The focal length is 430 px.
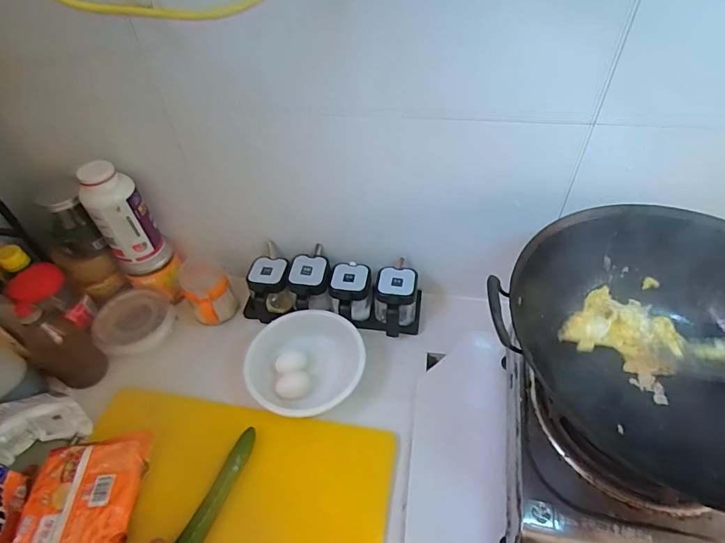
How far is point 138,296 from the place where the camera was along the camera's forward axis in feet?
2.668

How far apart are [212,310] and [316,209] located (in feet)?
0.865

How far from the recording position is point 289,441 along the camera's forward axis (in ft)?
2.146

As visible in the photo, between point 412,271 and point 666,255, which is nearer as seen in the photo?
point 666,255

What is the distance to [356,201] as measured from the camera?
86.2cm

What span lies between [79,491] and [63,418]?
0.406ft

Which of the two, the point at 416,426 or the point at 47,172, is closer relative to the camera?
the point at 416,426

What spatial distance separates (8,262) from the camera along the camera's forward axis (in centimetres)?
71.1

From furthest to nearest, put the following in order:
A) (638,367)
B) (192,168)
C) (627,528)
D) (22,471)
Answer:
(192,168), (22,471), (638,367), (627,528)

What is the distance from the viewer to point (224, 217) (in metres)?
0.810

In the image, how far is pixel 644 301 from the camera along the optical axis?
1.964ft

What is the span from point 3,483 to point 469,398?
0.669 metres

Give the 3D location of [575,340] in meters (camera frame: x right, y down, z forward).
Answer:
(0.277, 0.090, 0.561)

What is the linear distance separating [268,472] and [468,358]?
363 millimetres

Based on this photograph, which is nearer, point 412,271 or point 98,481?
point 98,481

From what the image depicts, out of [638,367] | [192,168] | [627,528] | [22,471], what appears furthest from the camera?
[192,168]

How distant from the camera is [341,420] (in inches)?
26.67

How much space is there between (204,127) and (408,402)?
57.4 cm

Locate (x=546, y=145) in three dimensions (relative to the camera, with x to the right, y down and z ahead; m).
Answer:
(0.381, -0.262, 0.895)

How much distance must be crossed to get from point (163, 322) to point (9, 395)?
24.4 centimetres

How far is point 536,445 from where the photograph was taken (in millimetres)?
529

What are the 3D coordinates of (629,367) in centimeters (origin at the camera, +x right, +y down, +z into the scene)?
(34.1, 12.4, 55.3)

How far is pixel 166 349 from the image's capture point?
0.792 metres
